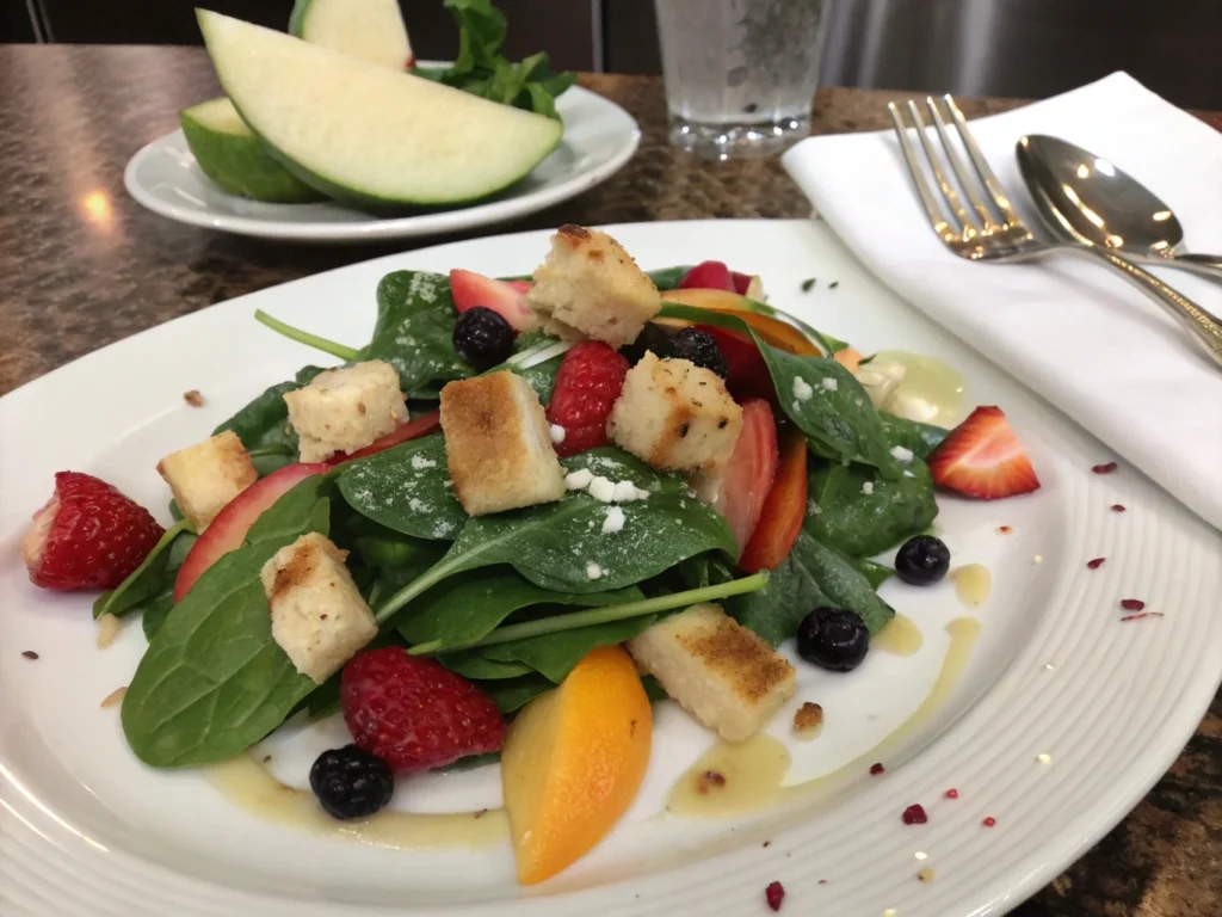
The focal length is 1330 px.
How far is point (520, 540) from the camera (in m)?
0.273
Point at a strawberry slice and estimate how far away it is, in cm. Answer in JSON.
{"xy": [750, 471], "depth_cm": 30.0}
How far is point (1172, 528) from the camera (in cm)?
27.7
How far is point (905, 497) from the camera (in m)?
0.310
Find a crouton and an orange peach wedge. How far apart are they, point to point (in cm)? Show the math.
Crouton: at (716, 670), depth ~ 25.9 cm
Orange peach wedge: at (574, 762), depth ~ 24.7 cm
Offset in the image plane ~ 3.1 cm
Depth offset = 25.9 - 24.7 = 1.2 cm
Straight-line distance = sqrt(offset in the image plane**2 + depth offset**2) = sqrt(3.1**2 + 1.2**2) = 3.3 cm
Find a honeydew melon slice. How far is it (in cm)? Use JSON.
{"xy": [369, 119], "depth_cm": 45.7}
